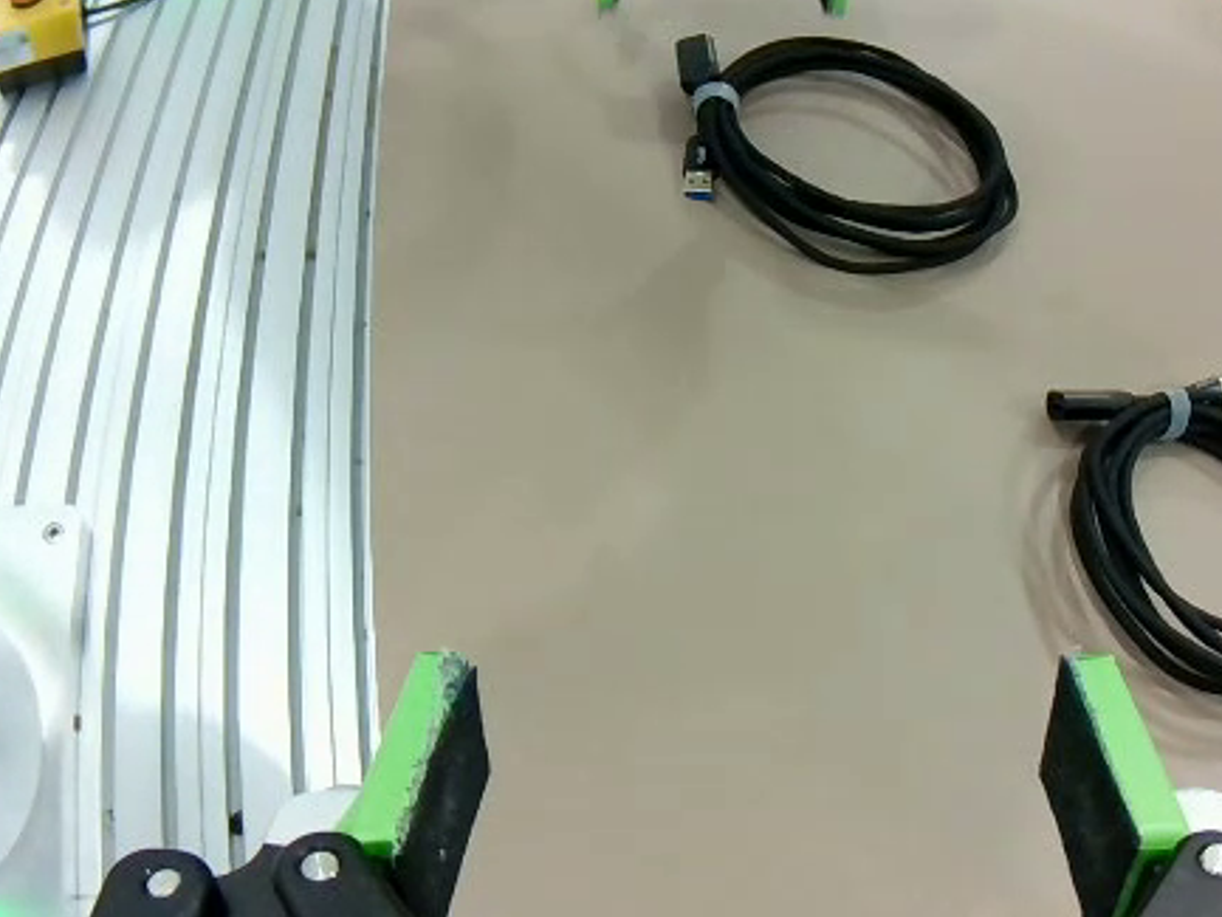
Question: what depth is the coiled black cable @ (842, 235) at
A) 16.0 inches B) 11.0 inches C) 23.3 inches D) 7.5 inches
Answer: A) 16.0 inches

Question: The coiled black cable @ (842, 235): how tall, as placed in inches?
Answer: 0.8 inches

